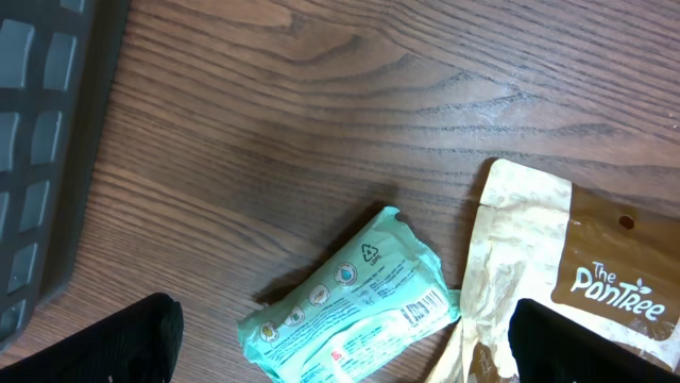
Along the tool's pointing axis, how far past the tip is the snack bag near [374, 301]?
About 7.5 cm
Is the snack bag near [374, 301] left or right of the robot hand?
Right
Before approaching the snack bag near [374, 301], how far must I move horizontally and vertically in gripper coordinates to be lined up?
Right 1.9 cm, then down 6.7 cm
